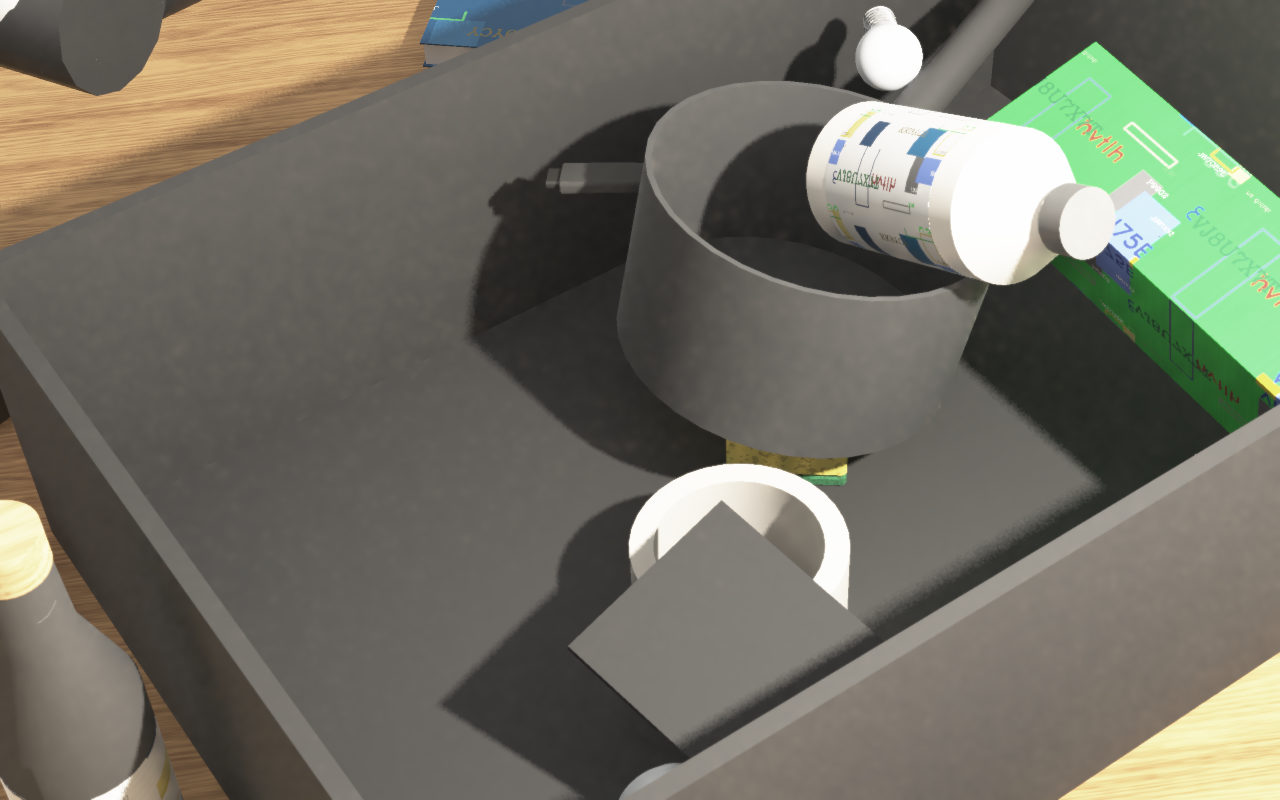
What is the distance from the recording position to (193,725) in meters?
0.90

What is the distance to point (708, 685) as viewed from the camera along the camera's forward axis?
2.801ft

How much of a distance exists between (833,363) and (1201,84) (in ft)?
0.97

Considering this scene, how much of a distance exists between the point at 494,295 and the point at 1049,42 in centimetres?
34.6

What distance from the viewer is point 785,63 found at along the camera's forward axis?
1119 millimetres

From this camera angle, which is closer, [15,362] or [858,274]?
[15,362]

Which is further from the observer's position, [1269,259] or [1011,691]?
[1269,259]

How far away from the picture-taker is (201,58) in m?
1.29

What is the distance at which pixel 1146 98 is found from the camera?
948 mm

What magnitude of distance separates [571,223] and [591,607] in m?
0.23

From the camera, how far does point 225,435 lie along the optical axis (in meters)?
1.04

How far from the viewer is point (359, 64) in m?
1.28

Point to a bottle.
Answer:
[953,192]

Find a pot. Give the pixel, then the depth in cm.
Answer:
[764, 328], 91.6 cm

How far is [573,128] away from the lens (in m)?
1.05

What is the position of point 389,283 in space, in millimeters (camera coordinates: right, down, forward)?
(-124, -58, 1042)

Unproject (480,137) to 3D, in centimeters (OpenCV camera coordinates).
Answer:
(-7.7, -12.8, 102.1)

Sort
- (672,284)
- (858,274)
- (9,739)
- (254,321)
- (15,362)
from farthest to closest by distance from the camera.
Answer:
(858,274)
(254,321)
(672,284)
(15,362)
(9,739)

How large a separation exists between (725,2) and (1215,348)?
32.3cm
